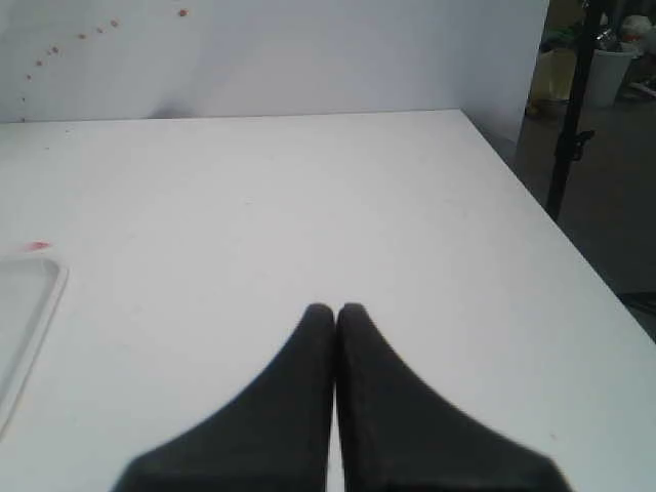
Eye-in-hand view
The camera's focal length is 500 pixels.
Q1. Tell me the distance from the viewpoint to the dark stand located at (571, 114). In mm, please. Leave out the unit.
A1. 836

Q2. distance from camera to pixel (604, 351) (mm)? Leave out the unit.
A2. 358

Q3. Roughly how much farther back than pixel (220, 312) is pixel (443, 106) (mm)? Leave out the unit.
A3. 359

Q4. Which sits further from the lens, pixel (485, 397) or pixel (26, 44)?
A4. pixel (26, 44)

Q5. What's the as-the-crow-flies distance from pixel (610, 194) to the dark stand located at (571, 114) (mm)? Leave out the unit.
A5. 1239

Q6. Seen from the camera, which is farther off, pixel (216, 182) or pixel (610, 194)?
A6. pixel (610, 194)

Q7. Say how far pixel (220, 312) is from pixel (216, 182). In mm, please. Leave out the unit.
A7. 209

